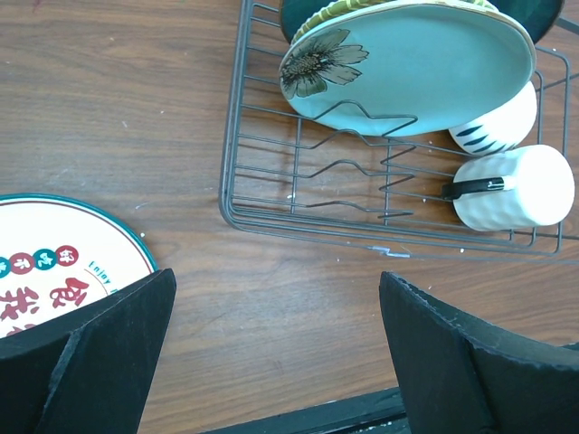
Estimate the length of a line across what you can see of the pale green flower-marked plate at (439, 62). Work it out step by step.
True size ≈ 18.7 cm
Edge pixels: (280, 68), (534, 68)
Size in pixels = 534 - 280 = 254 px
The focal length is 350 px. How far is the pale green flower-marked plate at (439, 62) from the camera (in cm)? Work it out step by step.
Depth = focal length * true size / size in pixels = 350 * 18.7 / 254 = 25.8 cm
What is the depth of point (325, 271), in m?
0.384
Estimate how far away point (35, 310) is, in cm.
29.0
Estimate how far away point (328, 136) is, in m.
0.383
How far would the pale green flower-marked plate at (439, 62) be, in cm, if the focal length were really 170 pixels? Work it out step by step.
Depth = focal length * true size / size in pixels = 170 * 18.7 / 254 = 12.5 cm
